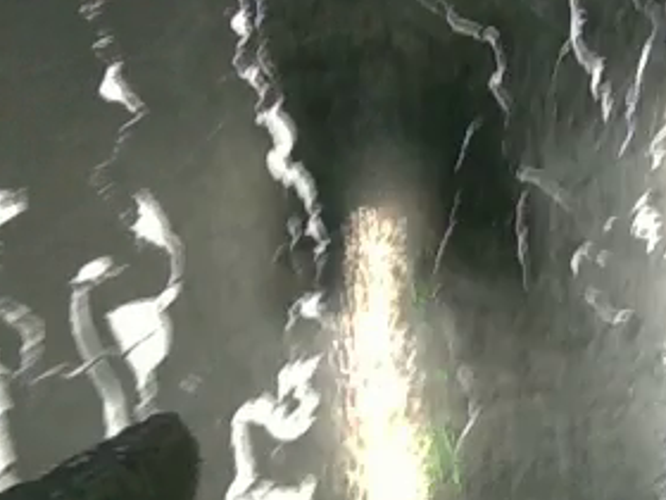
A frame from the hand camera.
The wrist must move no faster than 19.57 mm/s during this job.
camera to the surface at (641, 217) distance pls

22.8 cm

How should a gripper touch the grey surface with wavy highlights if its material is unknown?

Approach slowly and press lightly, in case it is slippery or easily marked.

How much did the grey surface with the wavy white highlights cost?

I can't tell its price from a photo.

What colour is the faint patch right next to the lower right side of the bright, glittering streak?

Green

From where this photo was taken, how far away is the point at pixel (498, 217)?

23.4 cm

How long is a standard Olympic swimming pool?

50 metres

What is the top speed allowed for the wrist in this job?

The wrist may move at up to 19.57 mm/s.

Measure the straight-line distance from the surface at (265, 210) to the point at pixel (498, 217).

5.9 cm

